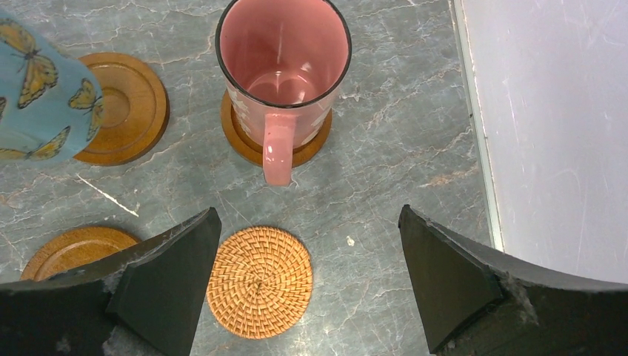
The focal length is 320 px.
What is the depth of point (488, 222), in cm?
33.4
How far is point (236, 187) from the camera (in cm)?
30.9
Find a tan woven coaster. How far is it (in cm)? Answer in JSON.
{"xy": [260, 279], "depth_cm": 29.1}
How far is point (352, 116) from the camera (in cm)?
33.5
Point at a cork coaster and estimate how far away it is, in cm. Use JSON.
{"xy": [245, 146], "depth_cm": 30.5}
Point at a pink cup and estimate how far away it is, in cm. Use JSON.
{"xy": [282, 37], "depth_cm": 26.1}
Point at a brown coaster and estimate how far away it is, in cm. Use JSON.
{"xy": [129, 133], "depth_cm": 29.7}
